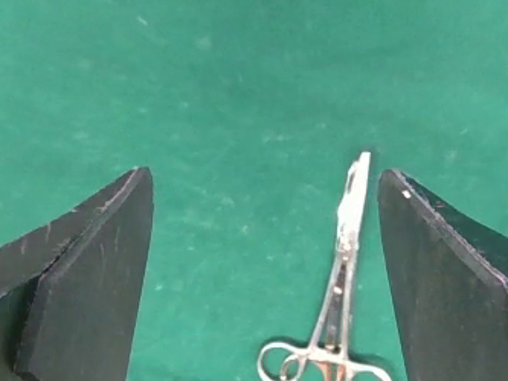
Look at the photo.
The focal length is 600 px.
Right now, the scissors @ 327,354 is 7 inches from the gripper tips.
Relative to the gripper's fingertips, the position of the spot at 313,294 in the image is lower.
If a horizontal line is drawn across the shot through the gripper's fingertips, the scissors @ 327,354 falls below it.
